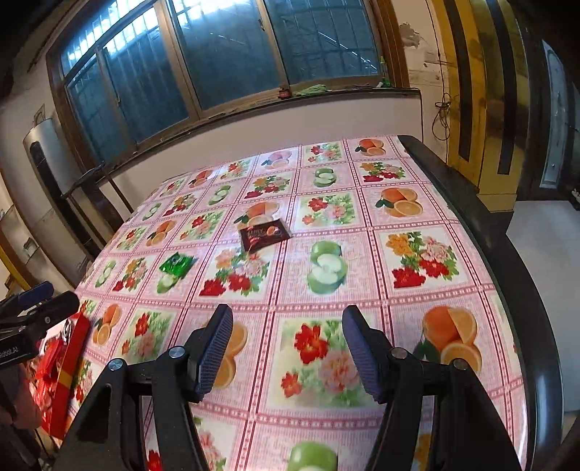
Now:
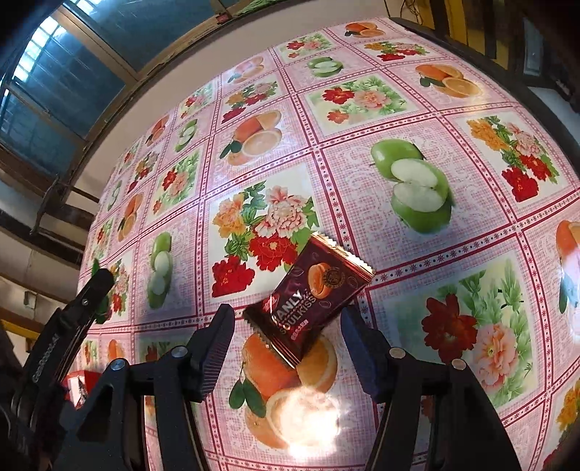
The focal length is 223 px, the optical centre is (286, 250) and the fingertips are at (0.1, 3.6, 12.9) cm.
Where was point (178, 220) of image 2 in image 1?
[195, 250]
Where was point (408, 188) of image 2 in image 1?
[321, 269]
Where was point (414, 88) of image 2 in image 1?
[368, 207]
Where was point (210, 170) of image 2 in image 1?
[225, 228]
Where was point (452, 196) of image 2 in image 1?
[345, 278]
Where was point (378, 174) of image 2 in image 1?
[309, 259]
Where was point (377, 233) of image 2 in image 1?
[292, 287]
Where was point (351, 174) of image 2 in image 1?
[295, 255]
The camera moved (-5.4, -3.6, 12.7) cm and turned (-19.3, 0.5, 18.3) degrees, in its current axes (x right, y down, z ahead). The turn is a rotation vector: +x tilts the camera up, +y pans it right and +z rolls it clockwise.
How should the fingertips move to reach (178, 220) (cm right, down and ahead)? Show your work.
Same point in image 1: (195, 250)
Lens distortion: too large to triangulate
Estimated depth ≈ 22.2 cm
Right of the camera ≈ -11.8 cm
Down from the camera ≈ -3.3 cm
From the fingertips = (right, down, depth) - fingertips = (-11.8, -3.3, 22.2) - (0.1, 3.6, 12.9) = (-11.9, -6.9, 9.3) cm
Is that point where the fingertips would close? no
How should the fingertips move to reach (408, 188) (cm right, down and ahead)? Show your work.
Same point in image 1: (321, 269)
Lens distortion: too large to triangulate
Estimated depth ≈ 13.3 cm
Right of the camera ≈ 8.4 cm
Down from the camera ≈ -4.3 cm
From the fingertips = (right, down, depth) - fingertips = (8.4, -4.3, 13.3) - (0.1, 3.6, 12.9) = (8.3, -7.9, 0.4) cm
Is that point where the fingertips would close? no
